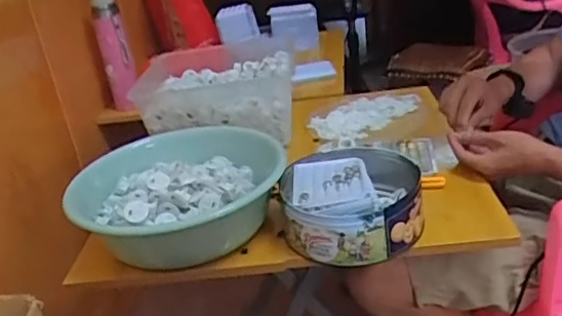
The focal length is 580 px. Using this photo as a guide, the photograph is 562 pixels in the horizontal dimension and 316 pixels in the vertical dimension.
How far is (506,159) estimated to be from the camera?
2.622 ft

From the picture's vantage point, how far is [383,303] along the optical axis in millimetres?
828

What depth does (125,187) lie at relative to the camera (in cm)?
83.5

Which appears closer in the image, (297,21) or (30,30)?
(30,30)

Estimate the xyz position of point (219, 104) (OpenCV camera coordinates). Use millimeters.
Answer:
(-104, -92, 988)

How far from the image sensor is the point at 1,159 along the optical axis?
0.992 m

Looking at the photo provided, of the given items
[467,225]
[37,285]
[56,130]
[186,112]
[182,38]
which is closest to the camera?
[467,225]

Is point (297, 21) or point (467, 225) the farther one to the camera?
point (297, 21)

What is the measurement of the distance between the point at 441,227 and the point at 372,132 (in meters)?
0.278

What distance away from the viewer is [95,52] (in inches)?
48.54

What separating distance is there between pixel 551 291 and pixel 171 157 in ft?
1.919

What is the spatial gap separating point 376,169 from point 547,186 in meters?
0.243

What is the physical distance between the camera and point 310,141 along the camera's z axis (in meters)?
1.011

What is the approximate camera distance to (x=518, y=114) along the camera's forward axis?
101.0 centimetres

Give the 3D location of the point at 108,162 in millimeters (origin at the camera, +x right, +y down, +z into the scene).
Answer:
(-241, 6, 808)

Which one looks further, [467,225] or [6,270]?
[6,270]

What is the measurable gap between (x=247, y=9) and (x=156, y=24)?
0.338 meters

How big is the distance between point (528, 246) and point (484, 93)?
243mm

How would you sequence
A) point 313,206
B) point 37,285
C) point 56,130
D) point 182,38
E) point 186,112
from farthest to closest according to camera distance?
point 182,38
point 56,130
point 37,285
point 186,112
point 313,206

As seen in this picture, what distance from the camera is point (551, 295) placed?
840mm

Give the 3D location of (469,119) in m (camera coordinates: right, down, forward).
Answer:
(0.307, -0.063, 0.944)

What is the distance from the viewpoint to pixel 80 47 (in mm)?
1226

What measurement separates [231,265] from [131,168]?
22.4cm
